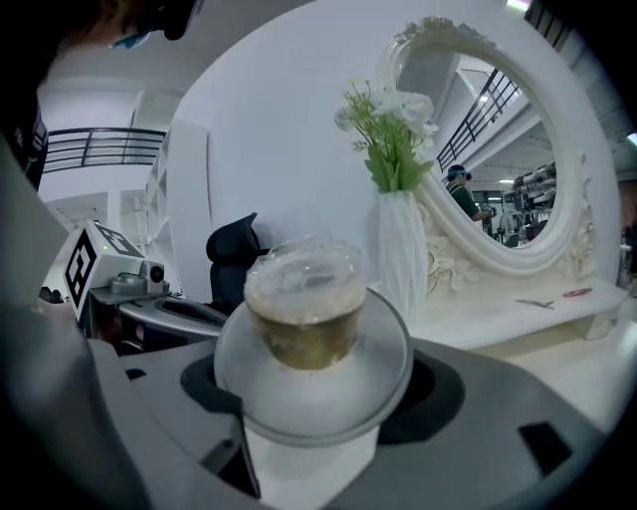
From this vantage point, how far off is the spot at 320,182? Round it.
41 cm
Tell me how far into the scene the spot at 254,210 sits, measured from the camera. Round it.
57 cm
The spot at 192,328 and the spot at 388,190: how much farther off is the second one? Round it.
11 cm
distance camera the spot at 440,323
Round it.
19 cm
